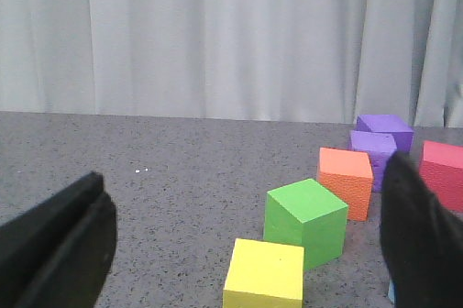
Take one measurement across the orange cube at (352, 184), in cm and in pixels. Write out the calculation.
Physical size ≈ 6.1 cm
Edge pixels: (318, 181), (371, 187)
Apparent size = √((371 − 318)² + (187 − 181)²) = 53 px
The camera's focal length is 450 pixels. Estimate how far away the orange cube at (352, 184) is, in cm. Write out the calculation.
Depth = focal length × physical size ÷ apparent size = 450 × 6.1 ÷ 53 = 51.8 cm
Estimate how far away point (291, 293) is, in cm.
34.1
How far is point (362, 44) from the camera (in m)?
0.736
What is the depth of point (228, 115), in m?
0.793
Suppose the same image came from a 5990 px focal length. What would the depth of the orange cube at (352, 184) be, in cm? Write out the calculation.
Depth = focal length × physical size ÷ apparent size = 5990 × 6.1 ÷ 53 = 689.4 cm
